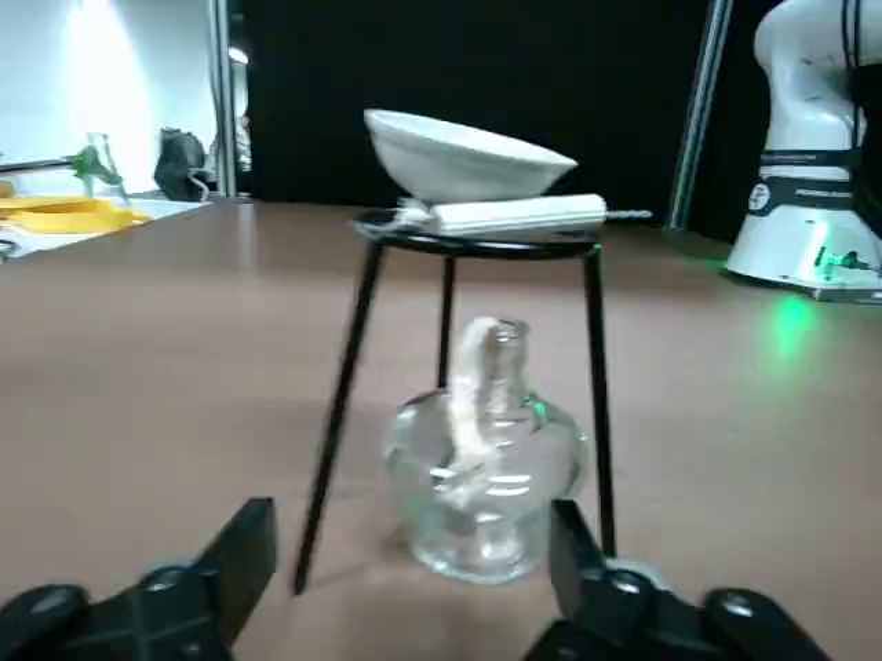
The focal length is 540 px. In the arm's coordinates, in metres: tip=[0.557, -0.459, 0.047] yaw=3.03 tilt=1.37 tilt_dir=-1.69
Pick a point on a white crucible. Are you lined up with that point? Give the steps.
White crucible: at (462, 153)
Going straight down, the gripper lands at: (409, 640)
Error right in the picture ~ 0.008 m
Error up in the picture ~ 0.028 m
Picture right, in the arm's axes = (cos(yaw), sin(yaw)) = (cos(3.03), sin(3.03)) = (-0.994, 0.111)
Picture up, in the arm's axes = (-sin(yaw), cos(yaw)) = (-0.111, -0.994)
Move = error right * picture right + error up * picture up = 0.008 * (-0.994, 0.111) + 0.028 * (-0.111, -0.994) = (-0.011, -0.027) m
New position = tip + move = (0.557, -0.459) + (-0.011, -0.027) = (0.546, -0.486) m
Length of the move = sqrt((-0.011)**2 + (-0.027)**2) = 0.029 m
Lined up (within 0.02 m)? 0.029 >= 0.02, so no
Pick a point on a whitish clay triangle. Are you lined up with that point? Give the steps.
Whitish clay triangle: at (517, 212)
Going straight down, the gripper lands at: (409, 640)
Error right in the picture ~ 0.024 m
Error up in the picture ~ 0.024 m
Picture right, in the arm's axes = (cos(yaw), sin(yaw)) = (cos(3.03), sin(3.03)) = (-0.994, 0.111)
Picture up, in the arm's axes = (-sin(yaw), cos(yaw)) = (-0.111, -0.994)
Move = error right * picture right + error up * picture up = 0.024 * (-0.994, 0.111) + 0.024 * (-0.111, -0.994) = (-0.027, -0.021) m
New position = tip + move = (0.557, -0.459) + (-0.027, -0.021) = (0.530, -0.480) m
Length of the move = sqrt((-0.027)**2 + (-0.021)**2) = 0.034 m
Lined up (within 0.02 m)? 0.034 >= 0.02, so no
